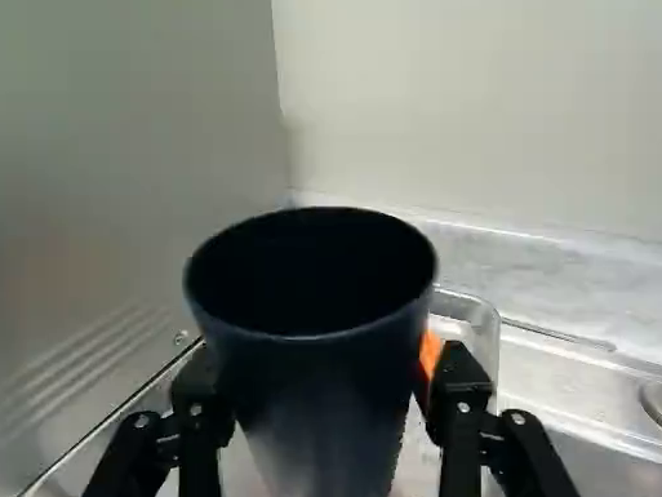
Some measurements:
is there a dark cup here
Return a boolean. True
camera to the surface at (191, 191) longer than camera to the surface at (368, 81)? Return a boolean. False
